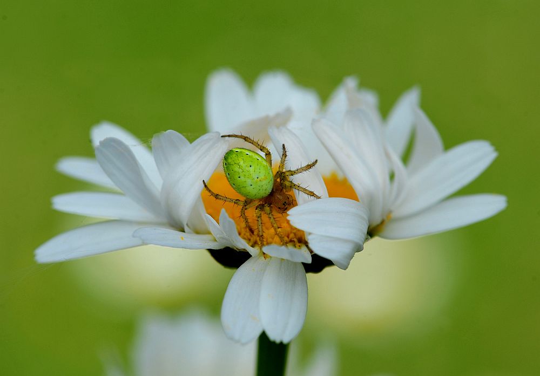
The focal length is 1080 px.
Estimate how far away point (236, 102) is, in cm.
12.4
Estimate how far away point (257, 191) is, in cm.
9.9
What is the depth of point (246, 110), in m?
0.123
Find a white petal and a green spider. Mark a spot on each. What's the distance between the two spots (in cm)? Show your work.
White petal: pixel (445, 216), depth: about 10.2 cm
Green spider: pixel (260, 184), depth: about 9.9 cm
Gap across the image: about 1.8 cm
Depth gap = 10.2 - 9.9 = 0.3 cm
Distance = sqrt(gap across the image^2 + depth gap^2) = sqrt(1.8^2 + 0.3^2) = 1.8 cm
